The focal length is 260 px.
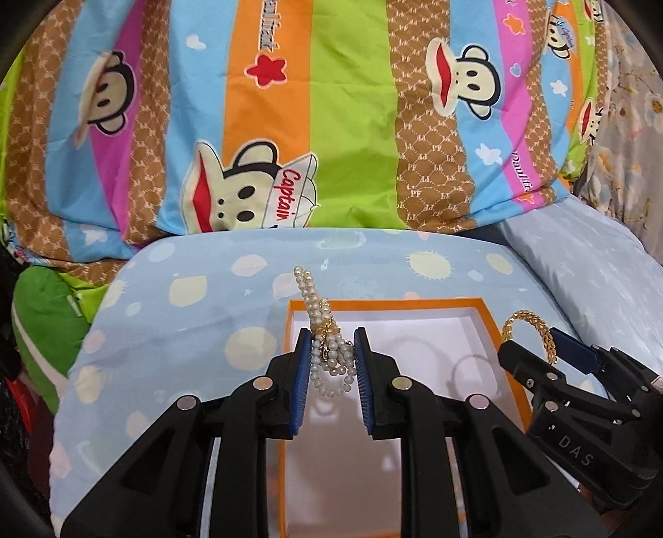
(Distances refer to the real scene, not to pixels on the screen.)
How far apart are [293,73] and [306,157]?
0.152 meters

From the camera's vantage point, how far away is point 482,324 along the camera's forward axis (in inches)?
9.15

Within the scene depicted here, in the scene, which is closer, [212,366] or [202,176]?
[212,366]

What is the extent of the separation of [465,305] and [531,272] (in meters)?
0.210

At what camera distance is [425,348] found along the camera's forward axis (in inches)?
8.96

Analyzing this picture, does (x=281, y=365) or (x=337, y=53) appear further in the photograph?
(x=337, y=53)

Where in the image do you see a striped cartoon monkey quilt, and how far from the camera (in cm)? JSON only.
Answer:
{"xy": [332, 124], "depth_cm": 34.7}

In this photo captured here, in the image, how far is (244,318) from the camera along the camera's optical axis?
242 mm

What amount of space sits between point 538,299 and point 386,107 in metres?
0.383

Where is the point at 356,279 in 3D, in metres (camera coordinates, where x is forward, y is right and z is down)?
(0.297, 0.030, 0.012)

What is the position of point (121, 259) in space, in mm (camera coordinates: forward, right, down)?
(365, -402, -18)

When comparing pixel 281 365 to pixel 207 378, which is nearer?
pixel 281 365

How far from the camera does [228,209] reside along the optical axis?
0.345 meters

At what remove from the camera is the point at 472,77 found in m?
0.354

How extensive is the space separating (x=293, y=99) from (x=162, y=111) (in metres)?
0.237

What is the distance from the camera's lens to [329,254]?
325 mm

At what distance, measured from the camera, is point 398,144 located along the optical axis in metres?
0.381

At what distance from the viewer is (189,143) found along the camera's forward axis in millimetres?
306
